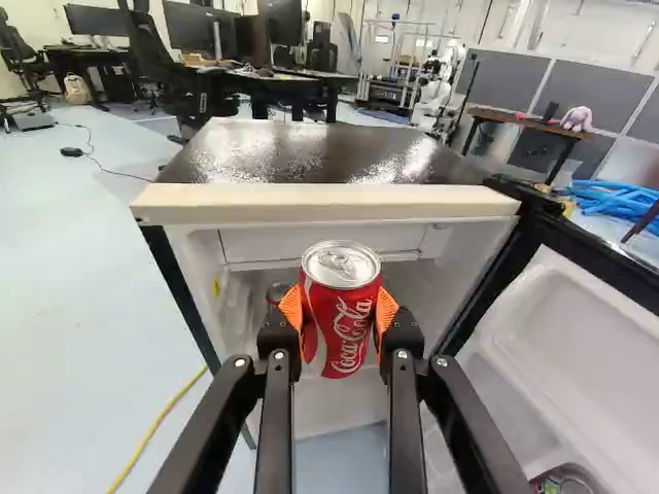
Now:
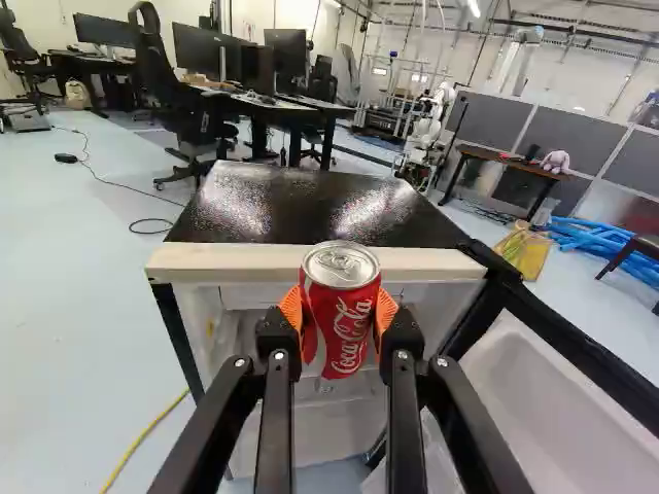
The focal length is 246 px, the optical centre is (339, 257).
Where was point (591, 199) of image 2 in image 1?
[615, 158]
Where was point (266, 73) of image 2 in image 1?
[261, 45]
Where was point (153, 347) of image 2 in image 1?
[171, 327]
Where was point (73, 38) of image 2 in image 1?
[67, 31]
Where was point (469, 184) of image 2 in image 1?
[481, 152]
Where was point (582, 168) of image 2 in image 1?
[604, 125]
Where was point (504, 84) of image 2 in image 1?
[517, 38]
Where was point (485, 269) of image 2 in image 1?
[518, 202]
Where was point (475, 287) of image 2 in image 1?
[506, 227]
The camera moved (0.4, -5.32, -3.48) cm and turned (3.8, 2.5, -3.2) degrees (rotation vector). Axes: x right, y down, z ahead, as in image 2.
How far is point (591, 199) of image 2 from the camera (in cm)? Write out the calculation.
Same point in image 1: (615, 158)
Lens distortion: too large to triangulate
Estimated depth ≈ 262.5 cm
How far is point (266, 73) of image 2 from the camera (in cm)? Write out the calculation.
Same point in image 1: (261, 45)
Lens distortion: small
Corrected for the turn = (261, 45) rotated by (-3.8, -2.5, 3.2) degrees = (265, 65)
Shift in y = 65 - 73 = -8 px, too small to triangulate
Estimated depth ≈ 206.3 cm
